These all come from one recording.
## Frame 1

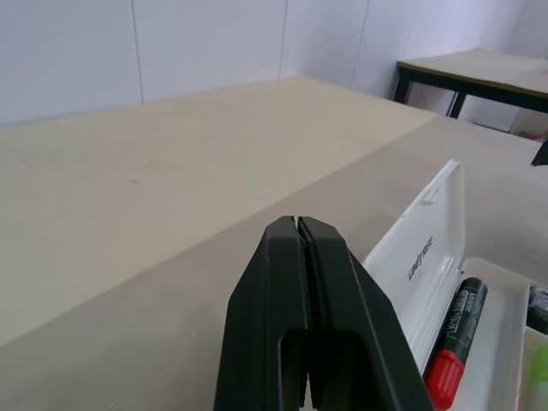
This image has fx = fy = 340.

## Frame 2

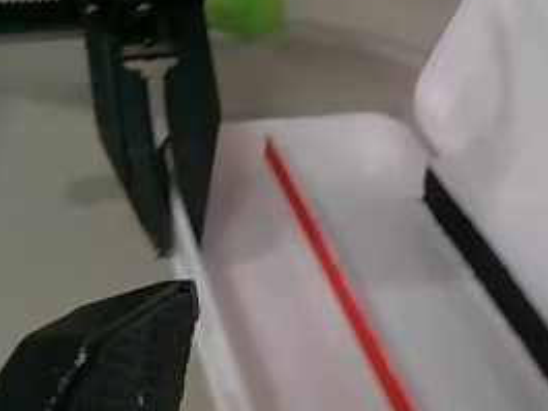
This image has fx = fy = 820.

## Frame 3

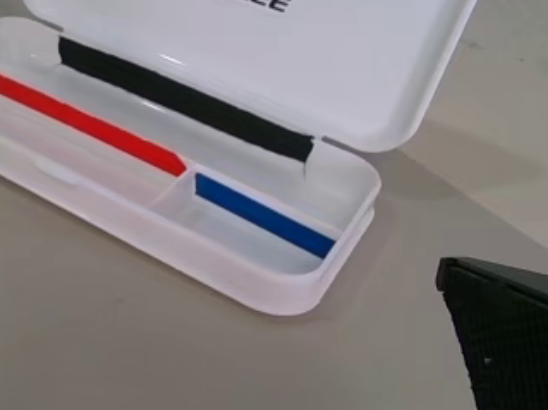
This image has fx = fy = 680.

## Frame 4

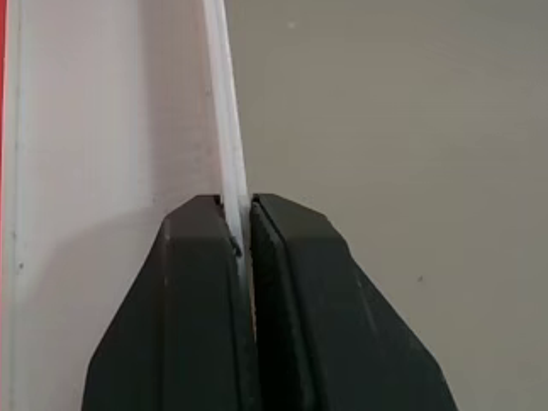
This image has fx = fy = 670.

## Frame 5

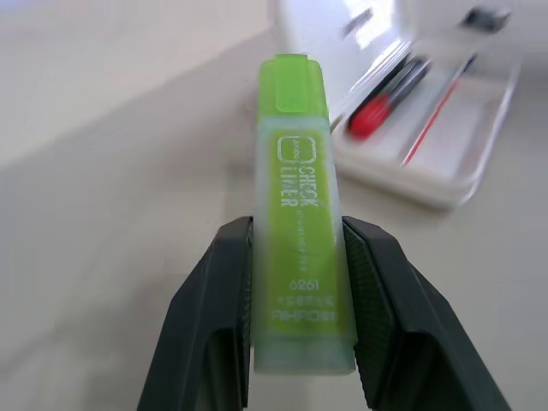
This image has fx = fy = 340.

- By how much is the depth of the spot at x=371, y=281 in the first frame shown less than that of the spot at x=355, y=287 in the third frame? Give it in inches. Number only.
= 7.0
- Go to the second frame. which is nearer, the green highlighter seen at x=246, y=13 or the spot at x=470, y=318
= spot at x=470, y=318
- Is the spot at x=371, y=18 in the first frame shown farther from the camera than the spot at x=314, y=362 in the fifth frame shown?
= Yes
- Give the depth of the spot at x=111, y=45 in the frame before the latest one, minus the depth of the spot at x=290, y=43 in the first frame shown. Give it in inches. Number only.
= -25.7
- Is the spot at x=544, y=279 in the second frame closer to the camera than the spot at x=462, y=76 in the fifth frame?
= Yes
